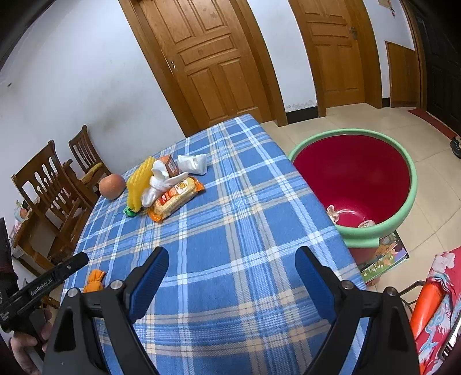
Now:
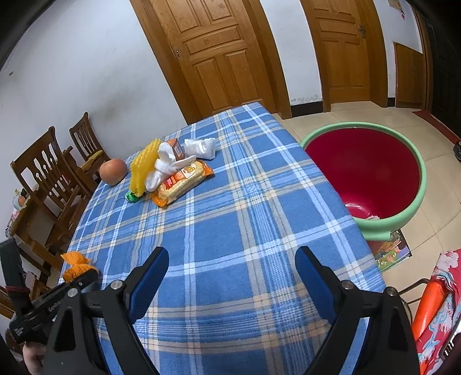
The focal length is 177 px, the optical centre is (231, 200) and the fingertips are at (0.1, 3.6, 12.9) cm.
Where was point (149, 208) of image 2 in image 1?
[146, 223]
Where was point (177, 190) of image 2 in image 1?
[171, 206]
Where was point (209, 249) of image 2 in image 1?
[200, 261]
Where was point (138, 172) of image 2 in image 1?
[134, 190]
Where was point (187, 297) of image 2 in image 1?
[180, 305]
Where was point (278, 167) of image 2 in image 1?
[265, 181]
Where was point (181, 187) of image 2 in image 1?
[174, 203]
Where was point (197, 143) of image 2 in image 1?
[189, 159]
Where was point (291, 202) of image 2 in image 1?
[276, 215]
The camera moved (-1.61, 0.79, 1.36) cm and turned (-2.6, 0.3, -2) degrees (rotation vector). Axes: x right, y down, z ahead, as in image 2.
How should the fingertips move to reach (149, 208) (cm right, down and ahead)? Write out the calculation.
Match in image 1: (146, 223)
Lens distortion: small
Without the rotation = (146, 223) rotated by (2.6, -0.3, 2) degrees = (145, 212)
Parallax in x = 145 - 149 = -4 px, too small to triangulate
Depth: about 26.7 cm
Right of the camera: about -13.3 cm
Down from the camera: about 1.3 cm
Offset = (right, down, depth) - fingertips = (-13.3, 1.3, 26.7) - (0.1, 3.6, 12.9) = (-13.4, -2.3, 13.8) cm
Between the fingers? no
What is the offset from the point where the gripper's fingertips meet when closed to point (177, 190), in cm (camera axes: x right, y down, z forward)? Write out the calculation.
Match in image 1: (171, 206)
Lens distortion: small
Without the rotation = (171, 206) rotated by (2.6, -0.3, 2) degrees = (170, 196)
Parallax in x = 170 - 177 = -7 px, too small to triangulate
Depth: about 25.0 cm
Right of the camera: about -7.8 cm
Down from the camera: about -1.4 cm
Offset = (right, down, depth) - fingertips = (-7.8, -1.4, 25.0) - (0.1, 3.6, 12.9) = (-7.9, -5.0, 12.1) cm
Between the fingers? no
